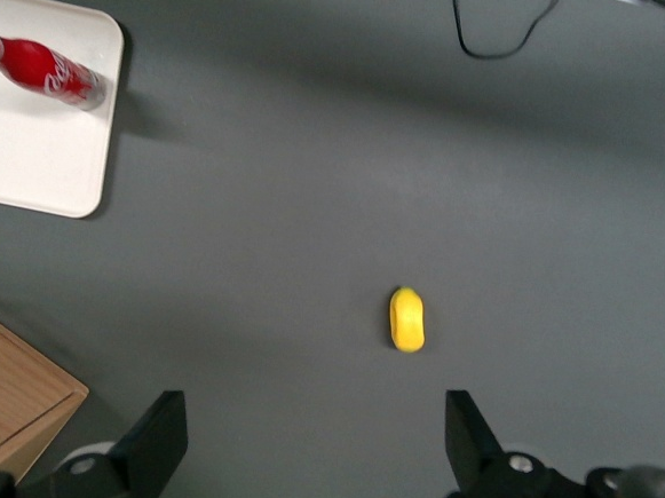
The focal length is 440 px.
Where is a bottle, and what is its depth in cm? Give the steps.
Pixel: (33, 66)
Edges: (23, 86), (43, 46)
Apparent size = √((43 - 23)² + (86 - 46)²) = 45 px
Physical size ≈ 4.7 cm
Distance from the camera = focal length · physical size / apparent size = 440 · 4.7 / 45 = 46.0 cm
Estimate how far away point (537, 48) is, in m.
0.59
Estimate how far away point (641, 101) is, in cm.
60.1
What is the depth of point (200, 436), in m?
0.63
